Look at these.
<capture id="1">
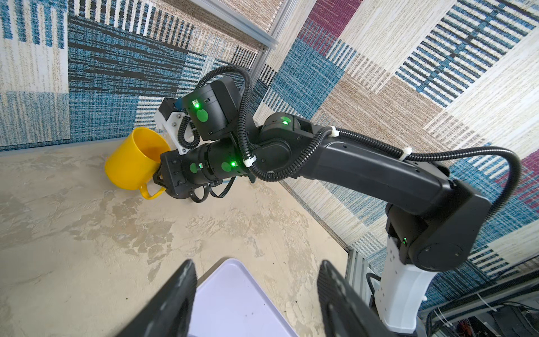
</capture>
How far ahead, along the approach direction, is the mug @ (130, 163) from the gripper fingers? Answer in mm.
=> Close to 228 millimeters.
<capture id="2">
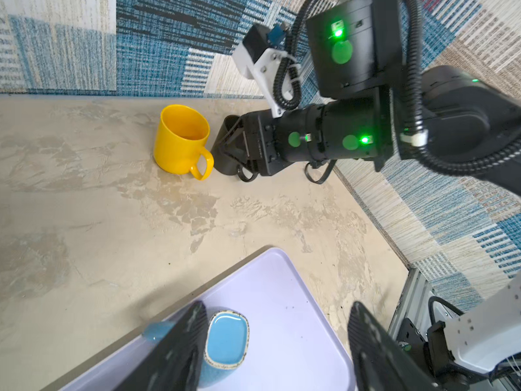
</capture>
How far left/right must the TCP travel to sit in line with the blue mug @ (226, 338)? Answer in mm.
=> Should be 58 millimeters left.
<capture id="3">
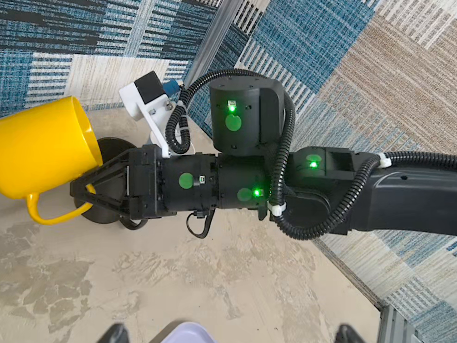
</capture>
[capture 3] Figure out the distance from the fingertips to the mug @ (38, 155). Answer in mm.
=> 282 millimeters.
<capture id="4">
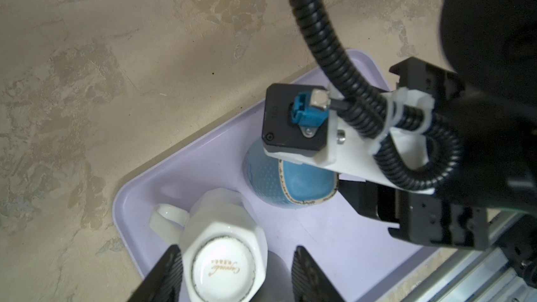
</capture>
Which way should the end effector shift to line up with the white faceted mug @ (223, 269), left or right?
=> From what I can see, left.
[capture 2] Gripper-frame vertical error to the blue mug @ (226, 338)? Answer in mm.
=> A correction of 146 millimeters down.
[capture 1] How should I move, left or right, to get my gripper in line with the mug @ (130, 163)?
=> Going by the photo, left.
